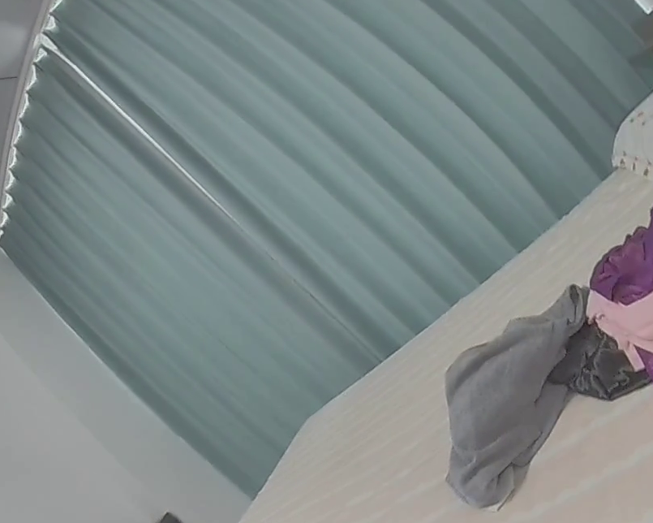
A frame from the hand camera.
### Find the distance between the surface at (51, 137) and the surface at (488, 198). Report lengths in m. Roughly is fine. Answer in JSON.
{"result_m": 2.4}

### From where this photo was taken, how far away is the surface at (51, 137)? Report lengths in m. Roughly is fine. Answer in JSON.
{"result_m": 2.3}

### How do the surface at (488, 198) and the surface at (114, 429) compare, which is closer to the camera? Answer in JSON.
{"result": "surface at (488, 198)"}

